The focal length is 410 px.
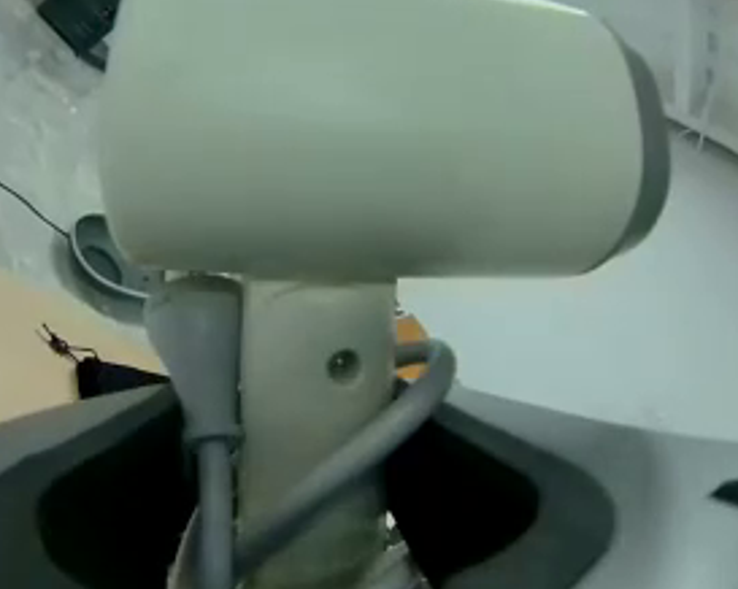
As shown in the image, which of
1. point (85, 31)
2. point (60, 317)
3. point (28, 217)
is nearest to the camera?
point (60, 317)

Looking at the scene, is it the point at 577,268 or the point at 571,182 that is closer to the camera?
the point at 571,182

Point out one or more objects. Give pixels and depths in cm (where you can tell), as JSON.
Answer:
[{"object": "hair dryer", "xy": [374, 122], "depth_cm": 6.0}, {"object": "grey cord", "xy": [214, 555]}]

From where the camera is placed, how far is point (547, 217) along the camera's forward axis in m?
0.076

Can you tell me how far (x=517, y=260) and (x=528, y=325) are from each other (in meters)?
2.215

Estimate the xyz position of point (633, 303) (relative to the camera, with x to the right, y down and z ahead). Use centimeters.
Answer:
(130.3, 9.4, 194.2)

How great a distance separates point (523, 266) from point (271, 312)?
0.053m

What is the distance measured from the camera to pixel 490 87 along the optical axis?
0.064 metres

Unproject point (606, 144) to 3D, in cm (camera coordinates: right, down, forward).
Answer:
(4.7, -2.7, 7.3)

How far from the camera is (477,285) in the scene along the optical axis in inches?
93.89

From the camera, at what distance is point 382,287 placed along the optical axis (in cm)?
8.4

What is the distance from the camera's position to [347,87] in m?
0.057

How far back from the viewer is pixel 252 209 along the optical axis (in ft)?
0.208

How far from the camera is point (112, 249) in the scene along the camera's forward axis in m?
1.179

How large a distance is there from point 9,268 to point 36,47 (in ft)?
4.729

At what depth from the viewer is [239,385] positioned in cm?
8.2

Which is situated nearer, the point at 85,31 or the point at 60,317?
the point at 60,317
